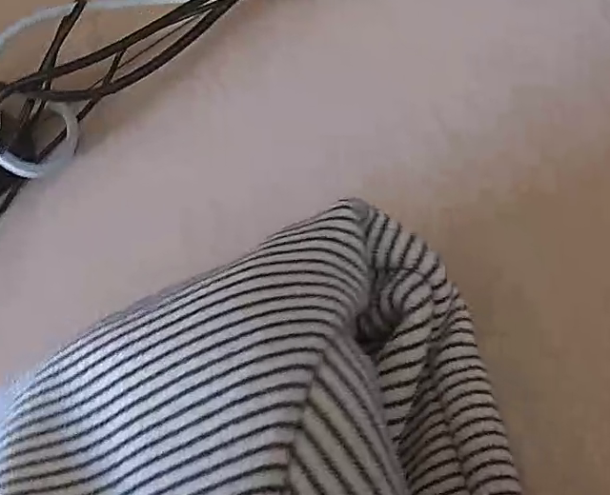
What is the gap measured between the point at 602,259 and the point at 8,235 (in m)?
0.331

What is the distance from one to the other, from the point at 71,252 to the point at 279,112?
12.2cm

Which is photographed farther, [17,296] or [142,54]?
[142,54]

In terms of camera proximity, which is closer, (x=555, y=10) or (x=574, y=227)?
(x=574, y=227)

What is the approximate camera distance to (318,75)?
1.045 feet

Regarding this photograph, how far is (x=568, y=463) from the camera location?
0.501ft

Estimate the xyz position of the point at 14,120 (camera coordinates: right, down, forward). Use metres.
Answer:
(-0.162, -0.080, 0.384)

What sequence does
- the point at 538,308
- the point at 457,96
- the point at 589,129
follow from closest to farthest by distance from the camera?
the point at 538,308 → the point at 589,129 → the point at 457,96

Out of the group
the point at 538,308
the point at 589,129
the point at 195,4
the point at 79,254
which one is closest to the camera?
the point at 538,308

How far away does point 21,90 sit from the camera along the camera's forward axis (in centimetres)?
35.3

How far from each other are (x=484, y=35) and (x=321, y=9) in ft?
0.362

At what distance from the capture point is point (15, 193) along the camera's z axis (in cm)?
42.9

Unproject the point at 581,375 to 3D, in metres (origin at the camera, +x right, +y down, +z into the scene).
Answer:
(0.069, 0.028, 0.166)

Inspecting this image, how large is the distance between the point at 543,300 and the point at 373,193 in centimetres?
8.1

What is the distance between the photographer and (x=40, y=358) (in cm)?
29.3

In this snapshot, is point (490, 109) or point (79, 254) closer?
point (490, 109)

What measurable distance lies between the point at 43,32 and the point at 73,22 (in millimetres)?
43

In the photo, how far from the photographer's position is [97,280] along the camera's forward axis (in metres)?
0.306

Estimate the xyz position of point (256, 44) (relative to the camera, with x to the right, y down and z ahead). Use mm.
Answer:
(-22, -109, 369)

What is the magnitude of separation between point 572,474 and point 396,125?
0.504 feet

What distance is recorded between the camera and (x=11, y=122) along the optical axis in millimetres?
384

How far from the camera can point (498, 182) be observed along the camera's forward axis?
0.222m

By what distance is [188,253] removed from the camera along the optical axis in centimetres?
28.2
